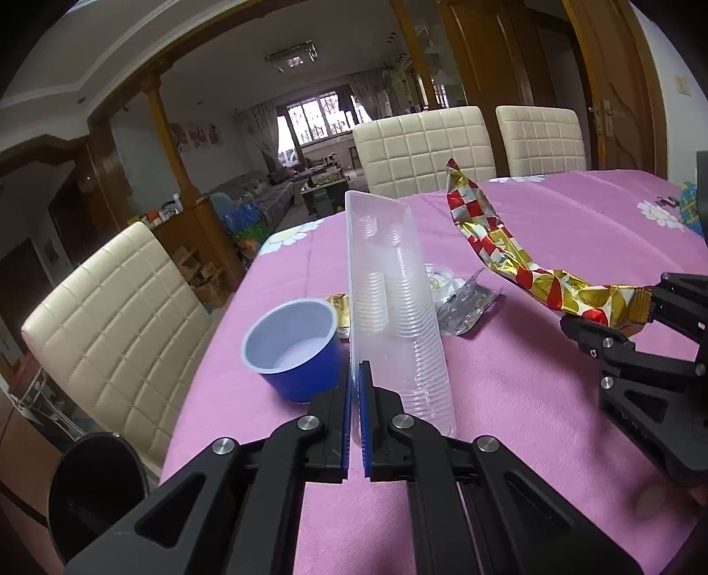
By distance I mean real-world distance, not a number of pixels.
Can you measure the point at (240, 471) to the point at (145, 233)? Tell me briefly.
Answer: About 1.9 ft, straight-line.
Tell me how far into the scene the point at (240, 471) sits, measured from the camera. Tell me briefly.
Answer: Roughly 0.2 ft.
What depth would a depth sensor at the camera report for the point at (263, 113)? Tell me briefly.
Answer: 14.0 ft or so.
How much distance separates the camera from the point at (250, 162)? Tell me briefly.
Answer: It's about 15.4 ft away.
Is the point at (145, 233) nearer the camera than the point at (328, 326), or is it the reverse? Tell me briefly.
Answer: The point at (328, 326), I think.
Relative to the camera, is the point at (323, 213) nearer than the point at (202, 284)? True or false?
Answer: false
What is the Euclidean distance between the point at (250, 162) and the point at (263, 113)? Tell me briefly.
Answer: That's roughly 3.5 ft.
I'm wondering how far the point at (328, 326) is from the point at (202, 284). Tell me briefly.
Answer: 7.0 ft or so.
